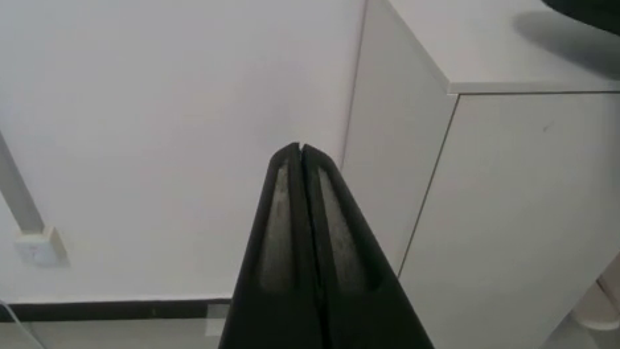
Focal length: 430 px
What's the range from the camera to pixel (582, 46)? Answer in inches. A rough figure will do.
Around 15 in.
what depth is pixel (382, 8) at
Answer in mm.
Around 477 mm.
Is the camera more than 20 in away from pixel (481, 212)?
No.
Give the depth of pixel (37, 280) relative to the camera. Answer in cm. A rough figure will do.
Around 82 cm.
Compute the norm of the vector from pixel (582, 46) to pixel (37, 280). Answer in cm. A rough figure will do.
Around 95 cm.
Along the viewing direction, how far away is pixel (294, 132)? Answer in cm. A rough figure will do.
Around 65 cm.
